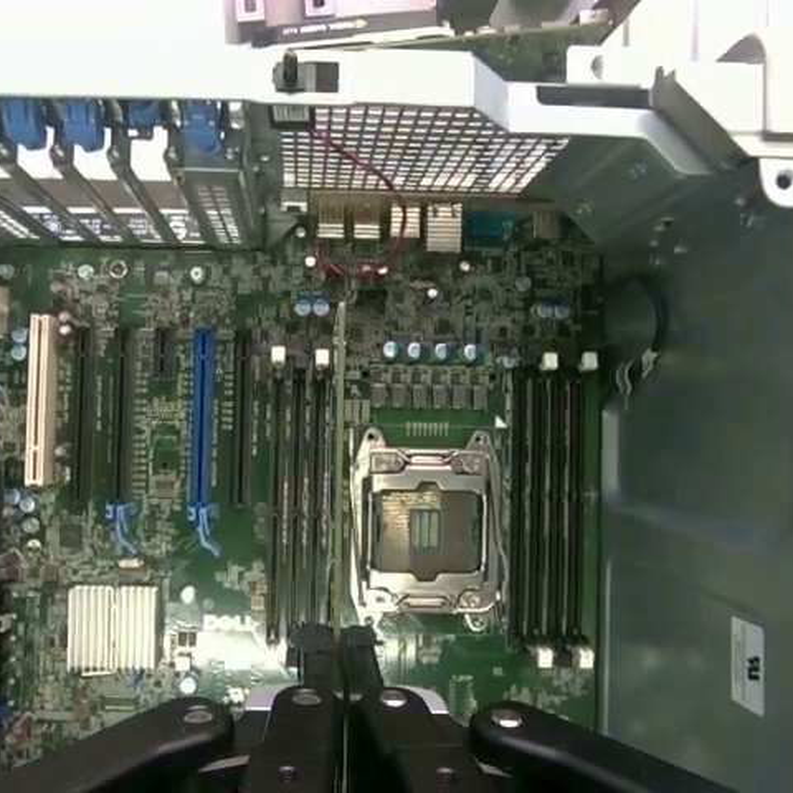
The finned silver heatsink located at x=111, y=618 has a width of 4 cm.
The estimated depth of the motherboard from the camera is 34 cm.
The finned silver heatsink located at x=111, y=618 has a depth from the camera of 33 cm.
